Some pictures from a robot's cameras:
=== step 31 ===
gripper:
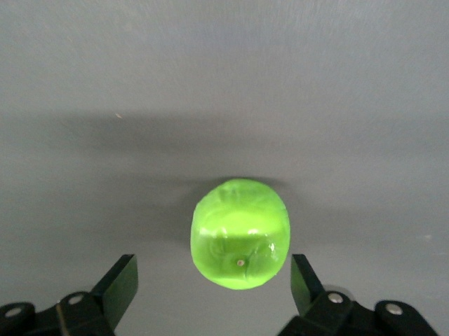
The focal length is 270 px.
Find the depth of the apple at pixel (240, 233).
Looks like 17.6 centimeters.
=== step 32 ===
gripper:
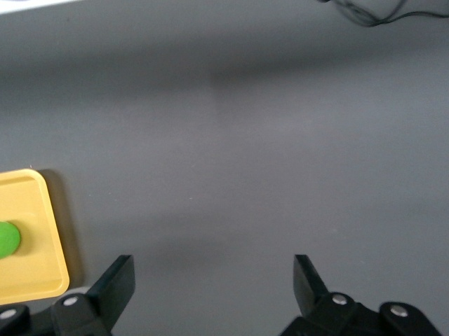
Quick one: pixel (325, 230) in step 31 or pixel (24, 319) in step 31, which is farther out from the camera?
The more distant is pixel (325, 230) in step 31.
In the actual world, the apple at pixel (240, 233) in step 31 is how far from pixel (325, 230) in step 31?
My estimate is 11.1 centimeters.
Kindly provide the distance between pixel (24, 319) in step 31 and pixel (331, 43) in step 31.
Roughly 22.6 centimeters.
